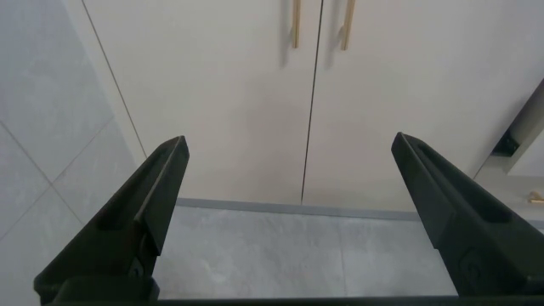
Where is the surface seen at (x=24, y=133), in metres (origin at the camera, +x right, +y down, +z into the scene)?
(-0.375, -0.038, 0.423)

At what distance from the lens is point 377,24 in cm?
44.2

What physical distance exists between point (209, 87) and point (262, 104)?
0.11m

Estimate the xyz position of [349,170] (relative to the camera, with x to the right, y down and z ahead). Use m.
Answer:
(0.195, 0.031, 0.667)

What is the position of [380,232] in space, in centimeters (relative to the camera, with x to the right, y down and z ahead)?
(33.4, 22.3, 82.3)

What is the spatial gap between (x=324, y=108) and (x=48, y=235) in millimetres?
550

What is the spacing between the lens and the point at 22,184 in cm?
42.4

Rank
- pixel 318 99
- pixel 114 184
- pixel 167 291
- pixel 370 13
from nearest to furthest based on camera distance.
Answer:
pixel 370 13
pixel 318 99
pixel 114 184
pixel 167 291

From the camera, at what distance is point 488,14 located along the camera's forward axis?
1.363 ft

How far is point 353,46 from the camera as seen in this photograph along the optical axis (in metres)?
0.47

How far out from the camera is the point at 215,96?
0.57 m

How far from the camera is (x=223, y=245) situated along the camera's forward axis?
81.2cm

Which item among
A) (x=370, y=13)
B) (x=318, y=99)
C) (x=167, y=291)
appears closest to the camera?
(x=370, y=13)

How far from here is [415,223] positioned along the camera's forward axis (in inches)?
33.04

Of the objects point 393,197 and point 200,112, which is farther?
point 393,197

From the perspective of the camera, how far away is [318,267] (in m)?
0.75

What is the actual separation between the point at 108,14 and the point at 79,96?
0.530ft

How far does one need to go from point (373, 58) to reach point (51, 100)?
1.818ft

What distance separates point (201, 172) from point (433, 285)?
2.178 ft

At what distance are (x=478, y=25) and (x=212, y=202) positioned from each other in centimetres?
77.2

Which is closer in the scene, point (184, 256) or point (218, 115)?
point (218, 115)

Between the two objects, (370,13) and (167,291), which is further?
(167,291)

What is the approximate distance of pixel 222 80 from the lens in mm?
539
